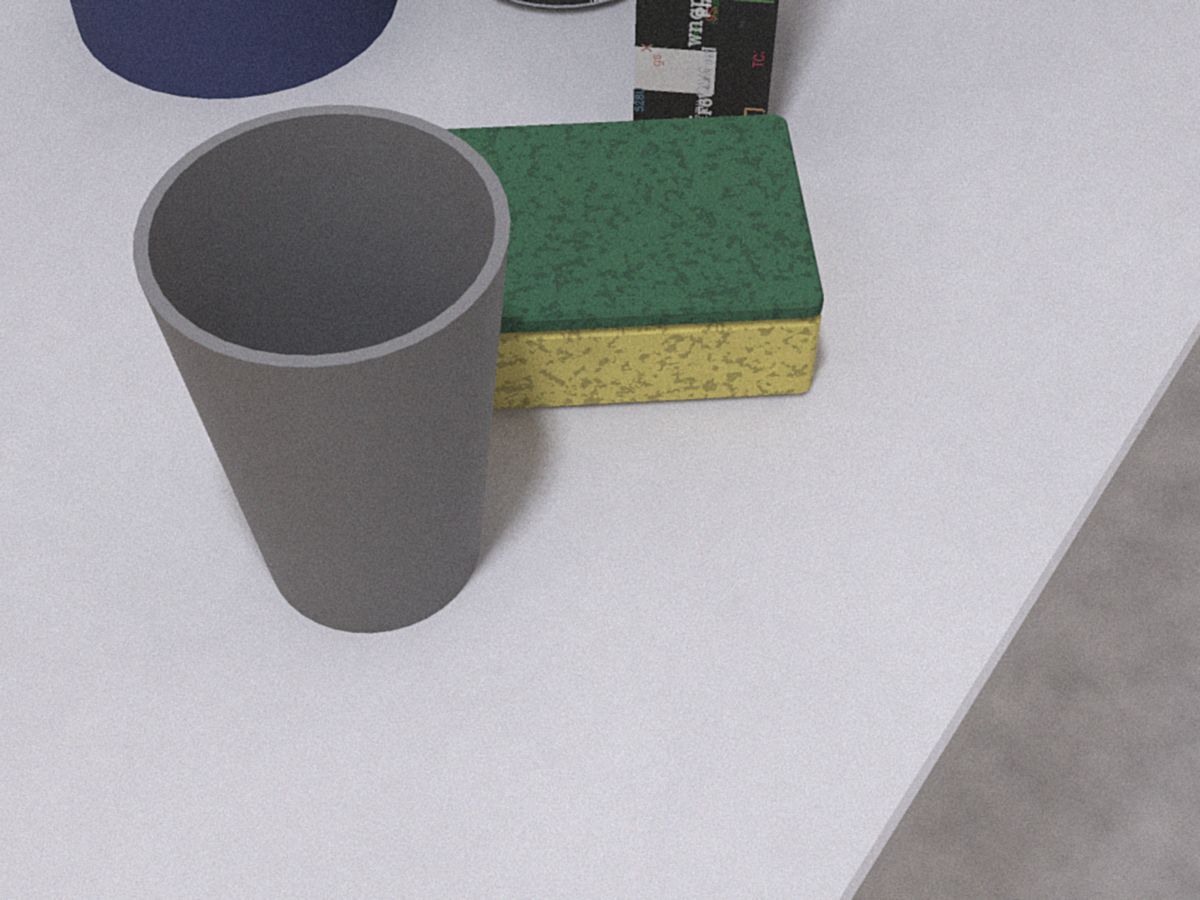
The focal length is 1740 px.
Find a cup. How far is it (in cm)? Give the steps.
Location: (332, 276)
Edge pixels: (266, 115), (472, 572)
Span in pixels = sqrt((472 - 266)**2 + (572 - 115)**2) = 501 px
Physical span ~ 12.1 cm
Distance from the camera = focal length * physical span / span in pixels = 1740 * 12.1 / 501 = 42.0 cm
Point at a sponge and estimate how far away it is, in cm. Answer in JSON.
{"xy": [652, 261], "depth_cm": 45.1}
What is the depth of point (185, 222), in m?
0.37
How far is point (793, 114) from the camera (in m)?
0.54
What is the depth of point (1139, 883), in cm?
136.5
